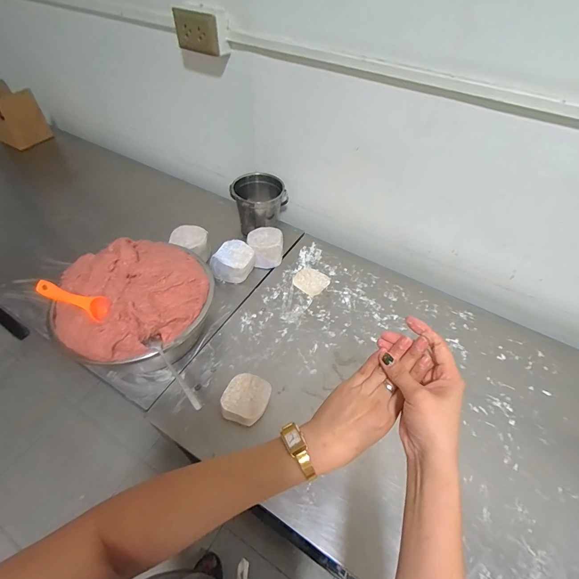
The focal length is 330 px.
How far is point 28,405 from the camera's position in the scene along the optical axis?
1.399 m

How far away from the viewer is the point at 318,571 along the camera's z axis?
1.067 meters

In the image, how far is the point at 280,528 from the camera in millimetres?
776

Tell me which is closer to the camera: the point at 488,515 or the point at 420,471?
the point at 420,471

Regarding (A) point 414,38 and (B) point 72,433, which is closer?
(A) point 414,38

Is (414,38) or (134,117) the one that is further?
(134,117)

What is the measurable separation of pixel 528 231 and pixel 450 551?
0.657m

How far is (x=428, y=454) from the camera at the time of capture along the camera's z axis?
0.981 ft

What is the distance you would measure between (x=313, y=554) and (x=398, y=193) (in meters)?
0.893

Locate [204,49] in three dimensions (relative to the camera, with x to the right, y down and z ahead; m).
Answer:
(-0.187, -0.525, 0.713)

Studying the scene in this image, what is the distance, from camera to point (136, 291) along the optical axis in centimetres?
55.6

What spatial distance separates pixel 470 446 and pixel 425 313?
0.961 ft

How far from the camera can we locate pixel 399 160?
2.575ft

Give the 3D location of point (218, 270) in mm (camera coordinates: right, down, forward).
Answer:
(-168, -45, 775)

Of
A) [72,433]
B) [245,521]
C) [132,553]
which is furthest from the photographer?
[72,433]

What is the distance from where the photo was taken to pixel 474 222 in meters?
0.747

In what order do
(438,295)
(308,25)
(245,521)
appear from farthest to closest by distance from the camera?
(245,521), (438,295), (308,25)

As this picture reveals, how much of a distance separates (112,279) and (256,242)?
342 mm

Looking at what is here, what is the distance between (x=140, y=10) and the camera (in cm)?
109.4

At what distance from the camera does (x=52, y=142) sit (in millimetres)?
1216

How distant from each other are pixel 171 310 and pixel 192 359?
154mm

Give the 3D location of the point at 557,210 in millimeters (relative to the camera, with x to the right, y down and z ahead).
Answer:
(533, -157, 648)

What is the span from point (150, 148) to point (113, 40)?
1.468 ft
